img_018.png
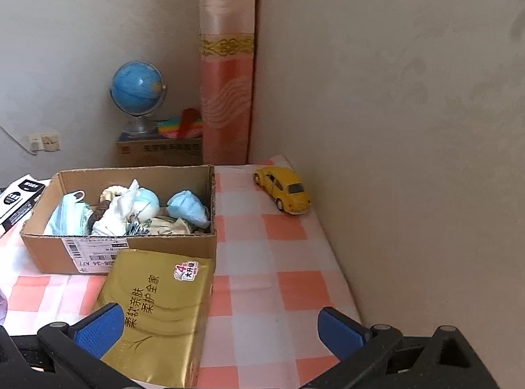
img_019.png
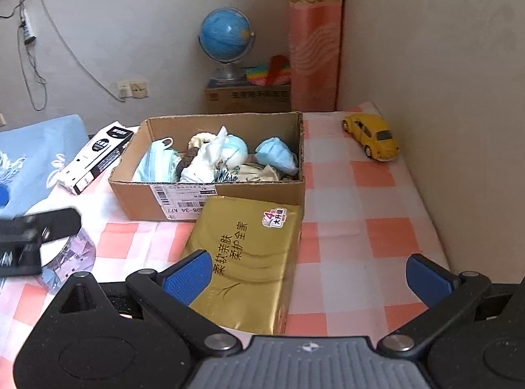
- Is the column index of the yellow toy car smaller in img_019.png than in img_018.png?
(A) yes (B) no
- (B) no
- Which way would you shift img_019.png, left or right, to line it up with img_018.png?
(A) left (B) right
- (A) left
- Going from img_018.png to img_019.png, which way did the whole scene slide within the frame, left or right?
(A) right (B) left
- (A) right
